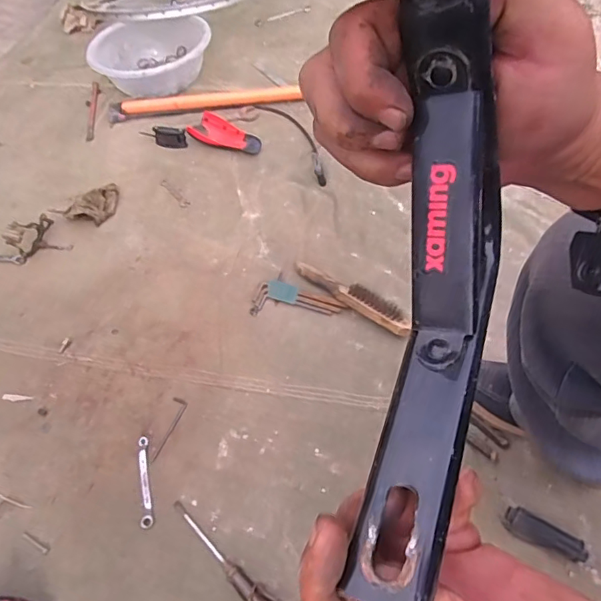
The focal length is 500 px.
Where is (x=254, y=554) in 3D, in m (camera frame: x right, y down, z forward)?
(-0.065, 0.356, 0.707)

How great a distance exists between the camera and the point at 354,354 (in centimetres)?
87.7

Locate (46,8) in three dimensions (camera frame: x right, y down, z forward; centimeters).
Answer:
(-92.2, -106.1, 183.0)

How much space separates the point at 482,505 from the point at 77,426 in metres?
0.65

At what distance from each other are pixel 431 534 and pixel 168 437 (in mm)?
706

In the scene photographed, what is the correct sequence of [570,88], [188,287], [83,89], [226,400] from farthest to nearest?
1. [83,89]
2. [188,287]
3. [226,400]
4. [570,88]

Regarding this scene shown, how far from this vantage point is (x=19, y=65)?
1634 millimetres

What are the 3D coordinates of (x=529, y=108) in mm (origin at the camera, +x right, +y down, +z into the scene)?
(92, -77, 202)

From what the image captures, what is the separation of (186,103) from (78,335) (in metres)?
0.73

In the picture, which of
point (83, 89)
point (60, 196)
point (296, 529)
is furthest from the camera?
point (83, 89)

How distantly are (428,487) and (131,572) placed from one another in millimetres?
672

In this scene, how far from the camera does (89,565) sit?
71.4cm

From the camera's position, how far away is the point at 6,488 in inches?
30.84

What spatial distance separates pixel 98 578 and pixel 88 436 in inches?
8.51

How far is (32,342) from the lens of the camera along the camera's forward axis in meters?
0.96

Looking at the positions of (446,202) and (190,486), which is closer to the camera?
(446,202)

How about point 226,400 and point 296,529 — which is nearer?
point 296,529

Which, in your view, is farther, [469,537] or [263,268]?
[263,268]

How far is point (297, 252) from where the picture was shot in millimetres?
1035

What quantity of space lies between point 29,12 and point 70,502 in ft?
6.00

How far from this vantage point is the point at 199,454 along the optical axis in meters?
0.80

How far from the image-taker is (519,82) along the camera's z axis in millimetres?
195

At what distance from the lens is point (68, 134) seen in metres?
1.33
